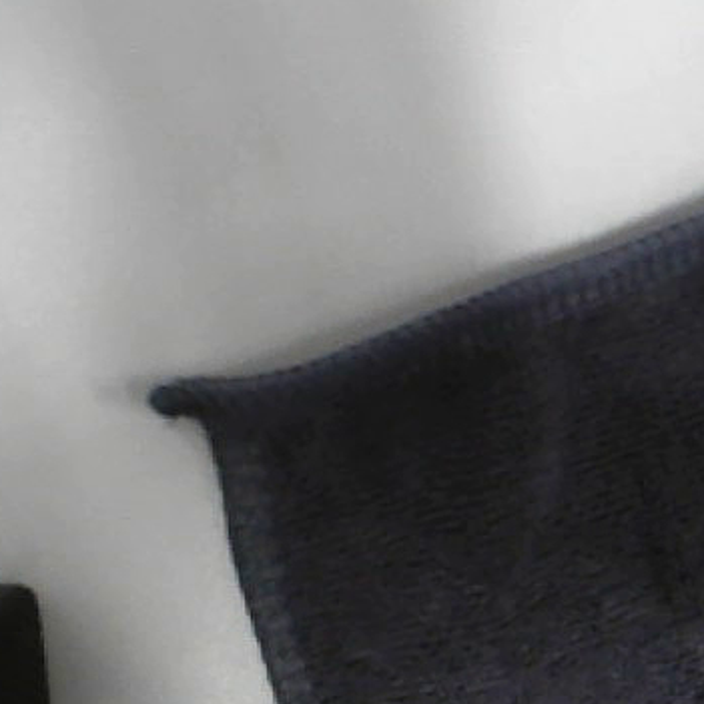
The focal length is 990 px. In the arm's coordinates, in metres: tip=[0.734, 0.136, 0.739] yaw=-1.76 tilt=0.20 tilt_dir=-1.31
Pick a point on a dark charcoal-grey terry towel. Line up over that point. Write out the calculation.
Dark charcoal-grey terry towel: pixel (500, 510)
Spot straight below the gripper: (369, 621)
Gap right in the image ≈ 0.017 m
Gap up in the image ≈ 0.014 m
Image right, in the arm's axes = (cos(yaw), sin(yaw)) = (cos(-1.76), sin(-1.76)) = (-0.188, -0.982)
Image up, in the arm's axes = (-sin(yaw), cos(yaw)) = (0.982, -0.188)
Move = gap right × image right + gap up × image up = 0.017 × (-0.188, -0.982) + 0.014 × (0.982, -0.188) = (0.011, -0.019) m
Target = tip + move = (0.734, 0.136) + (0.011, -0.019) = (0.745, 0.117) m
Distance to move = √(0.011² + (-0.019)²) = 0.022 m
Lined up before moving (within 0.02 m)? 0.022 ≥ 0.02, so no
